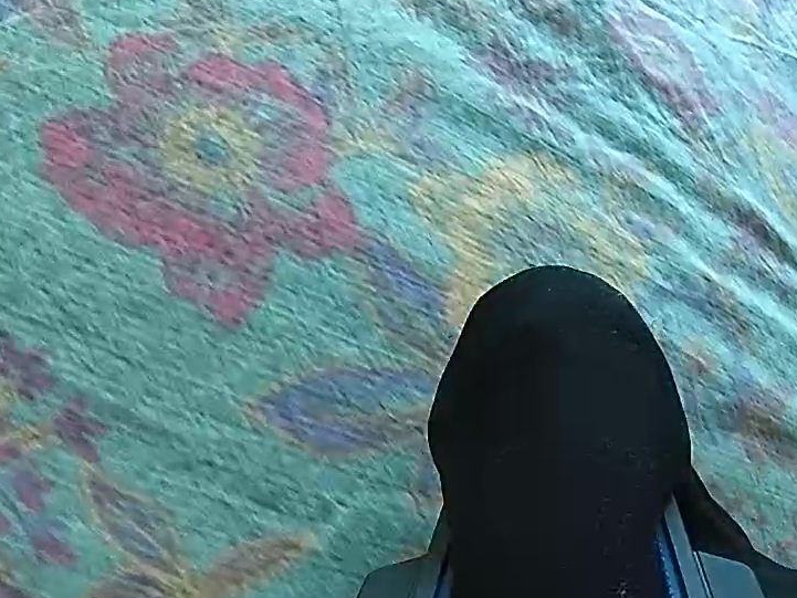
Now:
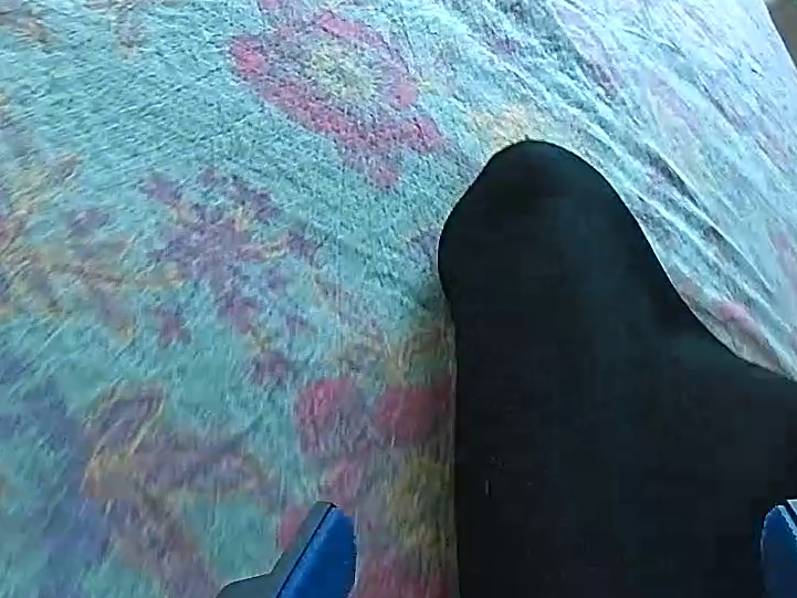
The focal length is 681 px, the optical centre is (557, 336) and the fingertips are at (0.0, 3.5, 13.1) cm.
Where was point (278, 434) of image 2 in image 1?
out of view
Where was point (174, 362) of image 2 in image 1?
out of view
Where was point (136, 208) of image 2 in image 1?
out of view
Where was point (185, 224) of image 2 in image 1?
out of view
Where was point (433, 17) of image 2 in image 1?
[404, 40]
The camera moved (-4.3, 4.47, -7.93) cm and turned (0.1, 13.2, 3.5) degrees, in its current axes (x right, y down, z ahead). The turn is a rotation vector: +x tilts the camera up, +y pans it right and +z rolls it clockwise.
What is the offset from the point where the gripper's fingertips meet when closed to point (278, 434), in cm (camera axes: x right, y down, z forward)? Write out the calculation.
Same point in image 1: out of view, so can't triangulate
Depth ≈ 12.9 cm
Right of the camera ≈ -5.7 cm
Down from the camera ≈ 2.0 cm
From the fingertips = (right, down, depth) − fingertips = (-5.7, 2.0, 12.9) − (0.0, 3.5, 13.1) = (-5.7, -1.5, -0.2) cm
Is that point where the fingertips would close? no
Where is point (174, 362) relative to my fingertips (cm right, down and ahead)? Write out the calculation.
Same point in image 1: out of view, so can't triangulate
Depth ≈ 11.7 cm
Right of the camera ≈ -7.4 cm
Down from the camera ≈ 0.5 cm
From the fingertips = (right, down, depth) − fingertips = (-7.4, 0.5, 11.7) − (0.0, 3.5, 13.1) = (-7.4, -3.0, -1.4) cm
Is that point where the fingertips would close? no
